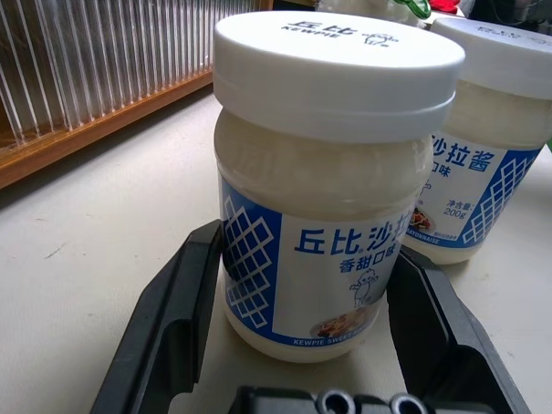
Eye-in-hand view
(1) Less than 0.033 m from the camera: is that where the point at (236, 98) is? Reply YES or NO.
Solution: NO
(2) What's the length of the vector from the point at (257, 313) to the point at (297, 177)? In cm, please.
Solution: 4.8 cm
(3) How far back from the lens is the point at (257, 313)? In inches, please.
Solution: 4.0 in
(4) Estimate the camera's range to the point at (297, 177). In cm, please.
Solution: 7.3 cm
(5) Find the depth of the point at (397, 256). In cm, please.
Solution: 9.5 cm
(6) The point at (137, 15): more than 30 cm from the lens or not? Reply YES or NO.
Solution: NO
